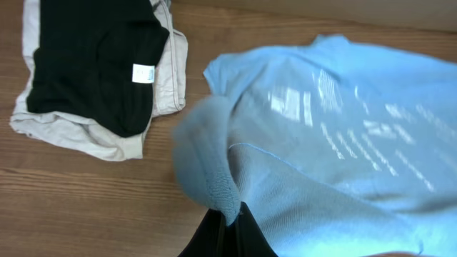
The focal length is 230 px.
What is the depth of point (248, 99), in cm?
44.3
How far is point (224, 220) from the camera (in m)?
0.076
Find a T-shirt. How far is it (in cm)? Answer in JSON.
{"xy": [316, 140], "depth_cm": 43.0}
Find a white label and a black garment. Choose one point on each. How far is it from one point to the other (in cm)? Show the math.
White label: pixel (143, 71), depth ≈ 34.4 cm
Black garment: pixel (103, 35), depth ≈ 34.2 cm
Difference across the image ≈ 8.0 cm
Depth difference = 34.4 - 34.2 = 0.2 cm
Distance = √(difference across the image² + depth difference²) = √(8.0² + 0.2²) = 8.0 cm
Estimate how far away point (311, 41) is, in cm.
50.0
